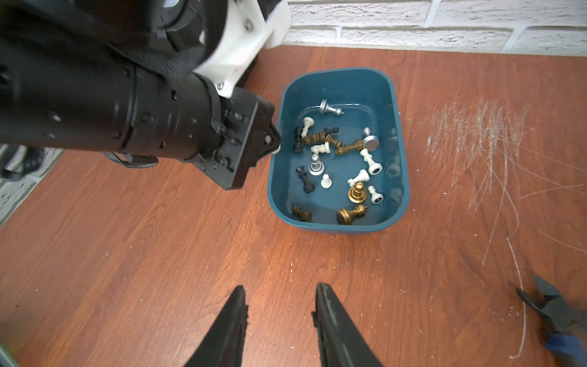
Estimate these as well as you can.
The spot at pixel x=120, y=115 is 0.235 m above the table.
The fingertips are 0.188 m off the table.
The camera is 0.293 m above the table.
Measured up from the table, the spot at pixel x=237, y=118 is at 0.195 m.
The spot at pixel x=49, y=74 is 0.261 m above the table.
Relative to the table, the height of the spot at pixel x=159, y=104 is 0.227 m.
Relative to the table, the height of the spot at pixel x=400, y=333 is 0.000 m.
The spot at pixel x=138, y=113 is 0.230 m above the table.
